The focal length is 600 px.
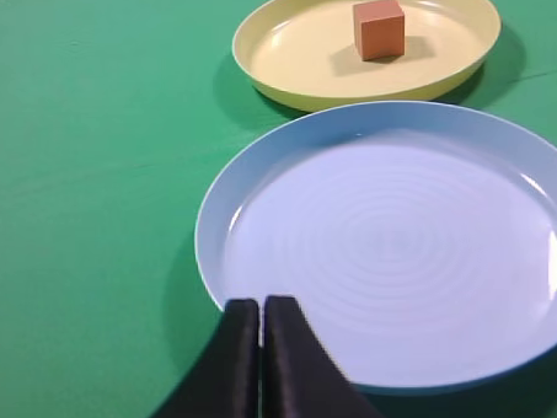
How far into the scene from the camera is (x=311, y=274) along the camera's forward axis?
31.0 centimetres

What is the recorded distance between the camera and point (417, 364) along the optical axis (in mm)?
266

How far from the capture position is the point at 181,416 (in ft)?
0.252

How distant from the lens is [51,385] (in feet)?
0.933

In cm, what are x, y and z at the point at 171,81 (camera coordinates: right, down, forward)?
(-8.6, -10.3, 48.2)

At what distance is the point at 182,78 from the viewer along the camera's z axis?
1.591 feet

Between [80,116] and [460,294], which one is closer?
[460,294]

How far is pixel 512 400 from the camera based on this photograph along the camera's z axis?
0.257 m

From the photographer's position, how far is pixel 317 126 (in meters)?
0.375

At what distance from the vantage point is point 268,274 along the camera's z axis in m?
0.311

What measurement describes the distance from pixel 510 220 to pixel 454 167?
49 millimetres

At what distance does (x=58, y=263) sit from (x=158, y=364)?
9.9 cm

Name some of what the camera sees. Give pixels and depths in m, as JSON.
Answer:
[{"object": "plate", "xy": [289, 48], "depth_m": 0.491}, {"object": "cube block", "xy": [378, 28], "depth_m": 0.449}]

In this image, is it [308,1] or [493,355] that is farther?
[308,1]

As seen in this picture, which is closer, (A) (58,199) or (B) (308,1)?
(A) (58,199)

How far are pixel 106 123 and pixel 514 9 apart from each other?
338 mm

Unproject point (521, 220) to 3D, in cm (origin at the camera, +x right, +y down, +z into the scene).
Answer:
(12.5, 0.6, 32.0)

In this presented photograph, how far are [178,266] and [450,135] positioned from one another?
0.579 feet
